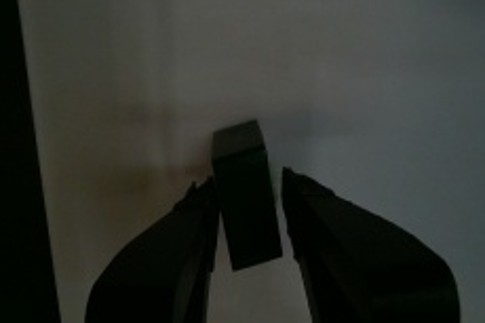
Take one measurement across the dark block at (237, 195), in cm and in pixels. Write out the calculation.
Real size ~ 2.1 cm
Edges: (217, 199), (273, 190)
Size in pixels = sqrt((273 - 217)**2 + (199 - 190)**2) = 57 px
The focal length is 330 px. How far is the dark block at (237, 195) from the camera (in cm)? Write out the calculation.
Distance from the camera = focal length * real size / size in pixels = 330 * 2.1 / 57 = 12.2 cm
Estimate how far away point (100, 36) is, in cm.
14.8
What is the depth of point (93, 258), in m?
0.172
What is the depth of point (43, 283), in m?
0.173
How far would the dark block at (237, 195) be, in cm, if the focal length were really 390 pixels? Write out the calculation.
Distance from the camera = focal length * real size / size in pixels = 390 * 2.1 / 57 = 14.4 cm
